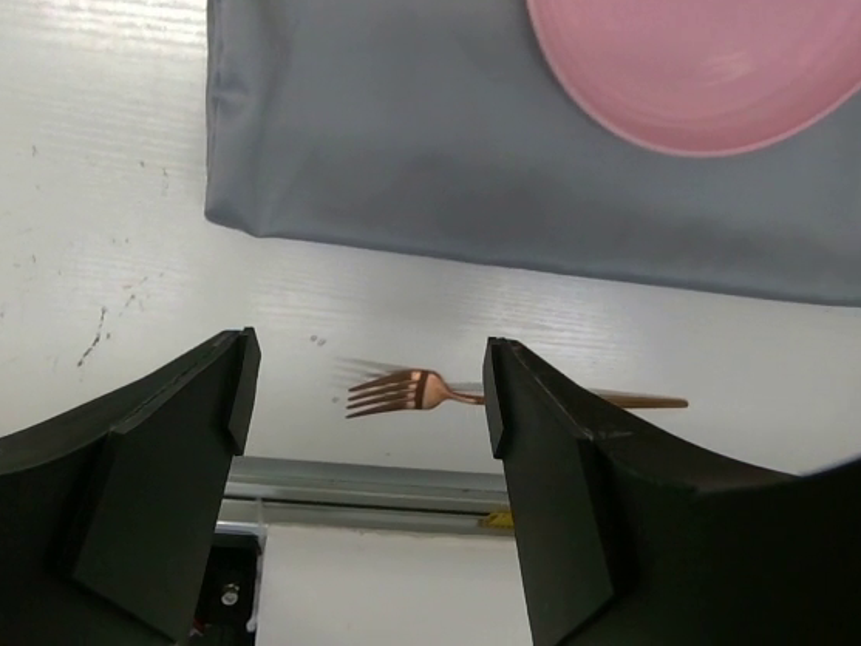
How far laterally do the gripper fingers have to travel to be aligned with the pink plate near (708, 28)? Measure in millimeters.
161 mm right.
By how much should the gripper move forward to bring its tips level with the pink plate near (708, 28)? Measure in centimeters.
20.4 cm.
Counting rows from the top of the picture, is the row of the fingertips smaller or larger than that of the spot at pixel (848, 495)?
Smaller.
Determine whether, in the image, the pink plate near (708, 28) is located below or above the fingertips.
Above.
